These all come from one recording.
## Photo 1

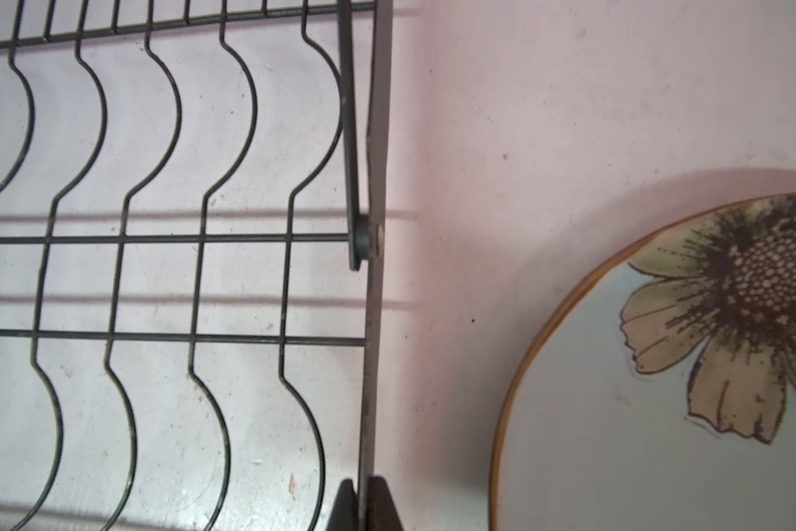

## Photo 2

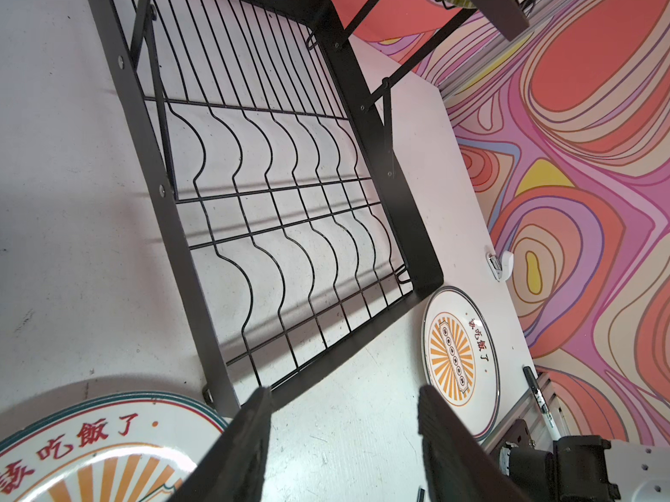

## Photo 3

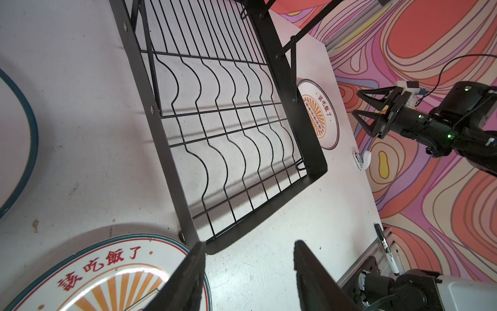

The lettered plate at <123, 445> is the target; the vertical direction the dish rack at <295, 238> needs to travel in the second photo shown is down.
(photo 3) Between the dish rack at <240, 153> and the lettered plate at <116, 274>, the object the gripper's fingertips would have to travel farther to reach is the dish rack.
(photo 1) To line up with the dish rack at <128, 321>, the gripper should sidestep left.
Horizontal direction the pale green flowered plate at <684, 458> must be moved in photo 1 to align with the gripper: left.
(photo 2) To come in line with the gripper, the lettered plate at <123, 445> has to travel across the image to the right.
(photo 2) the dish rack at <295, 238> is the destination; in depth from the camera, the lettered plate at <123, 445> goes farther
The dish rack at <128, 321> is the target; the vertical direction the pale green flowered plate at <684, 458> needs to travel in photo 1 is up.
